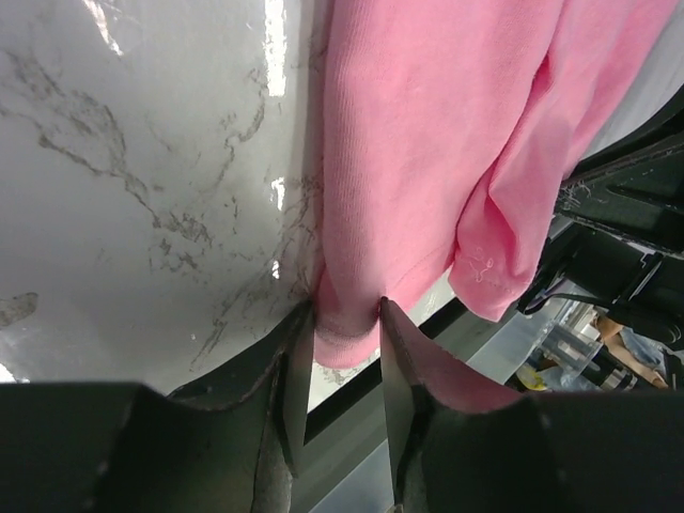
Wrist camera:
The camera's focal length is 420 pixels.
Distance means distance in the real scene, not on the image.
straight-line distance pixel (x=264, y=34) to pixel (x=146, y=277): 6 cm
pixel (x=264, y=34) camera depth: 8 cm
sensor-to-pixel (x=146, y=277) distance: 9 cm
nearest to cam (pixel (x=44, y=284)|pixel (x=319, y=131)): pixel (x=44, y=284)
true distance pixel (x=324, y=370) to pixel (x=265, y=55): 14 cm
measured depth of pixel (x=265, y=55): 8 cm
